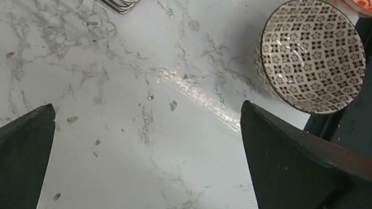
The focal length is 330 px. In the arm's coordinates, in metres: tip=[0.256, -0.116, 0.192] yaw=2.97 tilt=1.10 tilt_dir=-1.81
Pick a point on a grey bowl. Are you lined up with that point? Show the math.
Grey bowl: at (312, 56)
Going straight down, the gripper lands at: (127, 128)
Error right in the image ≈ 0.207 m
Error up in the image ≈ 0.078 m
Image right, in the arm's axes = (cos(yaw), sin(yaw)) = (cos(2.97), sin(2.97)) = (-0.985, 0.171)
Image up, in the arm's axes = (-sin(yaw), cos(yaw)) = (-0.171, -0.985)
Move = error right × image right + error up × image up = 0.207 × (-0.985, 0.171) + 0.078 × (-0.171, -0.985) = (-0.217, -0.041) m
Target = tip + move = (0.256, -0.116) + (-0.217, -0.041) = (0.039, -0.157) m
Distance to move = √((-0.217)² + (-0.041)²) = 0.221 m
Lined up (within 0.02 m)? 0.221 ≥ 0.02, so no
